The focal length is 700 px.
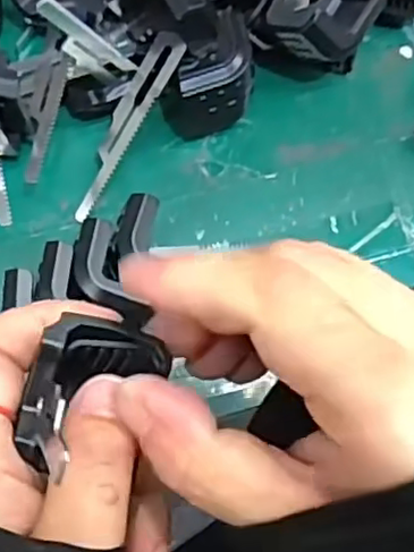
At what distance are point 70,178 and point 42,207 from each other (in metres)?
0.019

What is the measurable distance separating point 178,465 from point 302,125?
0.214 metres

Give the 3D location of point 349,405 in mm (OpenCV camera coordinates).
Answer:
(30, 27, 148)

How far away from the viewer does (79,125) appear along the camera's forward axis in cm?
32.8

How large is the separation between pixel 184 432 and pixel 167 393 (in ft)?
0.035

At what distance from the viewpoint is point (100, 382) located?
0.190m

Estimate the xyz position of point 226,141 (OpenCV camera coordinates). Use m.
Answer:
(0.008, -0.059, 0.337)

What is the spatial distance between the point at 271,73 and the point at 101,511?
245mm

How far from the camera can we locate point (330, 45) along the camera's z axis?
31.9 centimetres

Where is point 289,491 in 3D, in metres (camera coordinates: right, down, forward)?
(0.021, 0.053, 0.170)

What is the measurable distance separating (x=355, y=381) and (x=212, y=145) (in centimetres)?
20.7

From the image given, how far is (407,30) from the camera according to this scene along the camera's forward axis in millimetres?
367

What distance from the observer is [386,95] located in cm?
35.8

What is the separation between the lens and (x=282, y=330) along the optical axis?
0.151m

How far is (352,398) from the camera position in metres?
0.148

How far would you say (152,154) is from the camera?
0.331 metres

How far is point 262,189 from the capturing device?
334 millimetres
